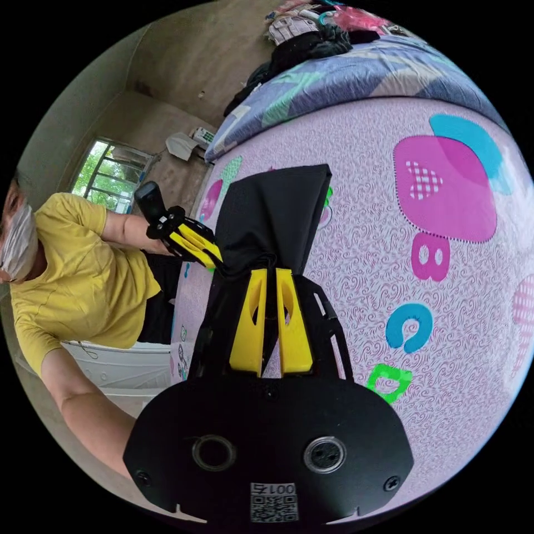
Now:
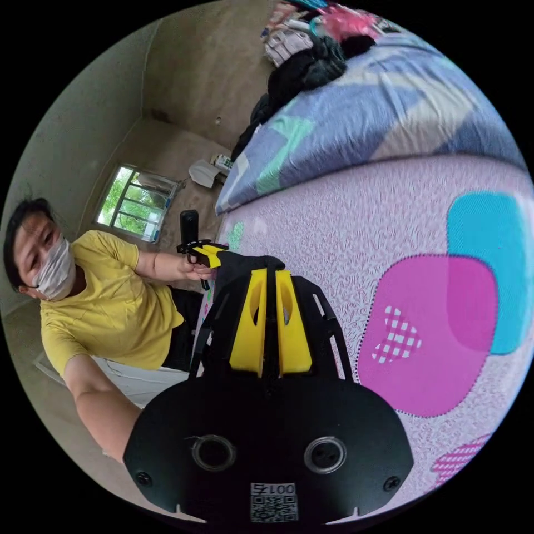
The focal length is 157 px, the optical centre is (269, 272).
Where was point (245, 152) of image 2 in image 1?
[243, 103]
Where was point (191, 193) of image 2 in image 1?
[166, 166]
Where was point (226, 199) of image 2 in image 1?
[222, 140]
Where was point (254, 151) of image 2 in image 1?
[256, 99]
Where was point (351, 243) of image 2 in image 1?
[365, 135]
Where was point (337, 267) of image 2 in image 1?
[358, 148]
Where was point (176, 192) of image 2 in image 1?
[151, 165]
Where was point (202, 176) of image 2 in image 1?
[179, 148]
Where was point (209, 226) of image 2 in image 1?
[184, 200]
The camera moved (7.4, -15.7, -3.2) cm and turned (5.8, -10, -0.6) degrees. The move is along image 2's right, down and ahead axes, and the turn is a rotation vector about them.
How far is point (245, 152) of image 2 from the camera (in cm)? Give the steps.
Same point in image 1: (243, 103)
Lens distortion: too large to triangulate
Depth by eye ≈ 51.8 cm
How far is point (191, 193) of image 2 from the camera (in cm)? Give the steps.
Same point in image 1: (166, 166)
Lens distortion: too large to triangulate
Depth by eye ≈ 243.4 cm
